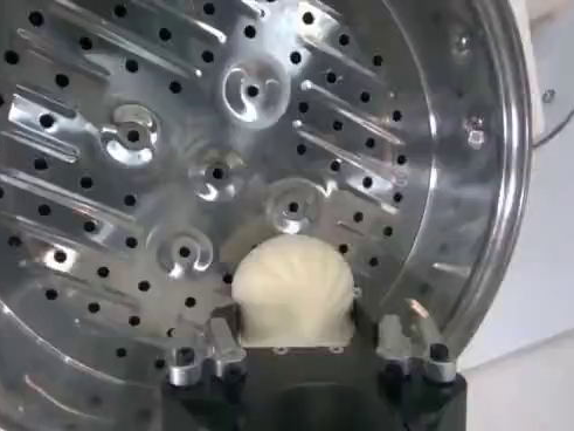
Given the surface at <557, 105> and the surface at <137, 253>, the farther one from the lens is the surface at <557, 105>.
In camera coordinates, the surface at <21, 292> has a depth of 0.21 m.
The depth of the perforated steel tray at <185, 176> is 0.22 m.
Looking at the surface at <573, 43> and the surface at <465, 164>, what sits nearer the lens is the surface at <465, 164>.
